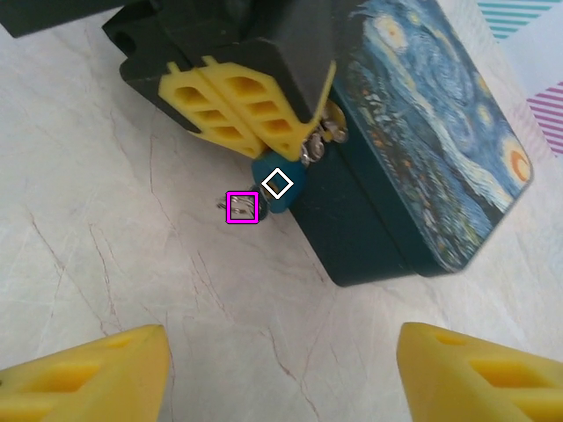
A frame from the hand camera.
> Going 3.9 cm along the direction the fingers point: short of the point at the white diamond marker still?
Yep
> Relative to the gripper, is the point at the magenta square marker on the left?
Yep
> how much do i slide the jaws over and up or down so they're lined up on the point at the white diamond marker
0.2 cm to the left and 2.1 cm up
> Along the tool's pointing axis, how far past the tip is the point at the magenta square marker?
Around 5.3 cm
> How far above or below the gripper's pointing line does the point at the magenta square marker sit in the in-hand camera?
1.5 cm up
